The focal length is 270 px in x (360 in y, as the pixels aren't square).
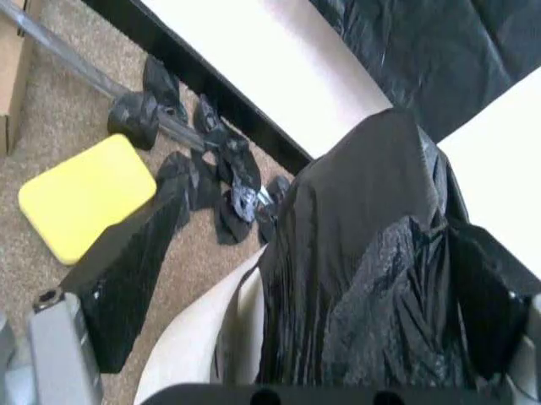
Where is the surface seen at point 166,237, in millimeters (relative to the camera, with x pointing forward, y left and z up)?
(110, 42, -10)

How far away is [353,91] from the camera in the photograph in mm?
426

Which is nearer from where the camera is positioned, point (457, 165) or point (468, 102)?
point (468, 102)

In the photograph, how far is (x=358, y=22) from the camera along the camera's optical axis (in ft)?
1.066

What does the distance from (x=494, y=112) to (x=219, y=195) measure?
43.2cm

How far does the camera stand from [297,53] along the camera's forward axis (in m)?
0.390

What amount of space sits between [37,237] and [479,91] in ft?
1.766

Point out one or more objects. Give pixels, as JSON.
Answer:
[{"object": "garbage bag", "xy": [371, 254]}]

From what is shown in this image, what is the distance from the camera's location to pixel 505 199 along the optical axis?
1.800ft

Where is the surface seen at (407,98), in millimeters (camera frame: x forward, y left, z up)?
(383, -192, 110)

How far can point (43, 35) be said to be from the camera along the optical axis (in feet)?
0.871

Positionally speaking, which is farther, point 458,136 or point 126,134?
point 458,136

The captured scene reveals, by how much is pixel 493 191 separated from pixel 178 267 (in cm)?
58.5

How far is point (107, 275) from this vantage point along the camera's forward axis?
0.076 metres

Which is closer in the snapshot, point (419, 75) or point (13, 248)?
point (13, 248)

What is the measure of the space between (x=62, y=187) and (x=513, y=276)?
13.04 inches

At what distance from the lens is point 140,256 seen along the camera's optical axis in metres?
0.093

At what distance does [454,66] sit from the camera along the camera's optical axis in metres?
0.353
